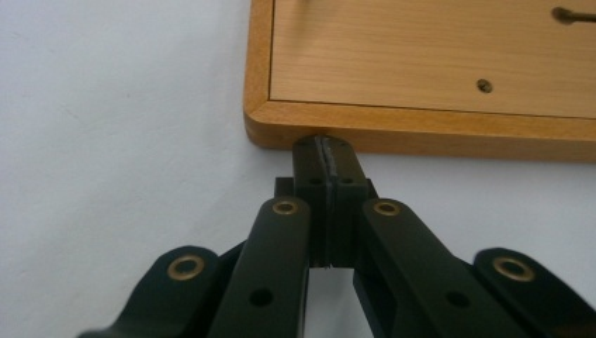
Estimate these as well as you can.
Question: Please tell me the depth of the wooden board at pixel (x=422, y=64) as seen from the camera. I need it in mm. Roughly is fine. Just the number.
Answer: 113

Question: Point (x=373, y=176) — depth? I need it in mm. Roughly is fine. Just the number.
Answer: 119

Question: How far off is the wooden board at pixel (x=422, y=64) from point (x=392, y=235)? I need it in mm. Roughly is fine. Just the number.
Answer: 77

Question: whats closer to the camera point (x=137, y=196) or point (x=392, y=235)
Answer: point (x=392, y=235)

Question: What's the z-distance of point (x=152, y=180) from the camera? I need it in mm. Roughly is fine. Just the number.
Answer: 109

